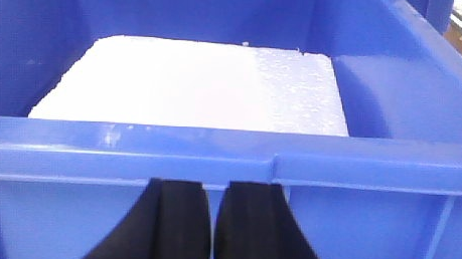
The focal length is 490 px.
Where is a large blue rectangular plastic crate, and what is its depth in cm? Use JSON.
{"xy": [191, 158], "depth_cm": 18.1}
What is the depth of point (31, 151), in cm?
18.5
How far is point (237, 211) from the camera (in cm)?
10.0
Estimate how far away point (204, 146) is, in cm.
18.6
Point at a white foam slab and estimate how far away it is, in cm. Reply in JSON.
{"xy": [191, 83], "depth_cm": 44.0}
